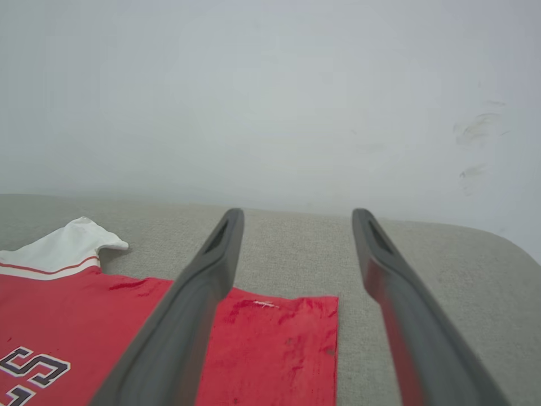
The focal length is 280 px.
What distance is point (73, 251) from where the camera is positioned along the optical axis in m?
0.393

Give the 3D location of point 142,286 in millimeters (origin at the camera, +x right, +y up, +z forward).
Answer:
(-145, -94, 326)

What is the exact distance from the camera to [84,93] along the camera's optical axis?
649 mm

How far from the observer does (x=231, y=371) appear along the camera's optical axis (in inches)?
9.25

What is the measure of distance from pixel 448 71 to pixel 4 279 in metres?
0.743

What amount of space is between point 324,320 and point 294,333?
0.032 m

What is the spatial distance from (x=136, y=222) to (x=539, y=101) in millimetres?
753

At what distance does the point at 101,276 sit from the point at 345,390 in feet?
0.978

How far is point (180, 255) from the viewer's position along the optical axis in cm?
37.5

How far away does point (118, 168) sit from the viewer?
722mm

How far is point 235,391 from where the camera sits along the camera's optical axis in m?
0.221

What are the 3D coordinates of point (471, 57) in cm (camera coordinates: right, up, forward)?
(36.1, 26.2, 45.3)

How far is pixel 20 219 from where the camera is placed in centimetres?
49.2

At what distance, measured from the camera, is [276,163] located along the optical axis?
626mm

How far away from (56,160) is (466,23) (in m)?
0.972

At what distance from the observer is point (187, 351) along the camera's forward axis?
0.065 metres

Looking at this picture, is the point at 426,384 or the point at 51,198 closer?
the point at 426,384

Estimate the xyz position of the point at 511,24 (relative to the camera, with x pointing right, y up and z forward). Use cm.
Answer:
(41.2, 30.7, 41.7)

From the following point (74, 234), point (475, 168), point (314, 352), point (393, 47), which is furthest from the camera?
point (475, 168)

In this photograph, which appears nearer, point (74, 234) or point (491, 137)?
point (74, 234)

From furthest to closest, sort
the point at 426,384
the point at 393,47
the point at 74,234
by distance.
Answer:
the point at 393,47
the point at 74,234
the point at 426,384

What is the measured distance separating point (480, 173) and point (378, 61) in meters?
0.319
